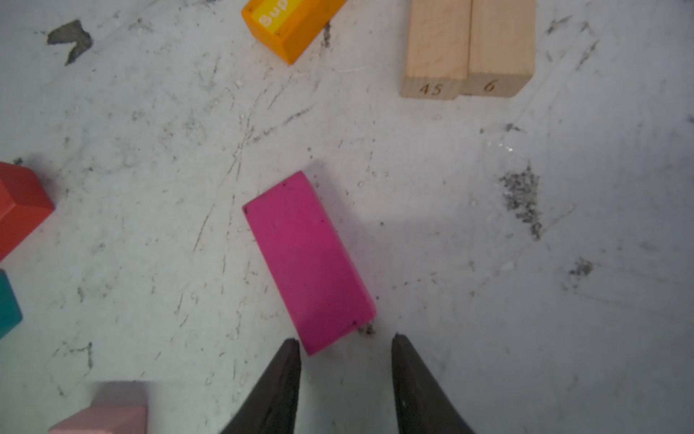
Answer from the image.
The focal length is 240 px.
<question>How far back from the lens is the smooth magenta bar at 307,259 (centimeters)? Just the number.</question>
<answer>9.4</answer>
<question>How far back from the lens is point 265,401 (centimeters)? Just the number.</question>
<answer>6.4</answer>
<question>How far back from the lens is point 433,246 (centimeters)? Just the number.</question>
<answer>10.3</answer>
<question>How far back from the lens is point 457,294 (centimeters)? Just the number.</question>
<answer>9.9</answer>
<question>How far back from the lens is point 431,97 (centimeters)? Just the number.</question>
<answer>11.1</answer>
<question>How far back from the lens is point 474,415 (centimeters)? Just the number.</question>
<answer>9.2</answer>
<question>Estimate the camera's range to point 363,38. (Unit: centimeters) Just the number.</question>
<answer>12.2</answer>
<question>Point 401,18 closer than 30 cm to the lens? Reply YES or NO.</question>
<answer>YES</answer>
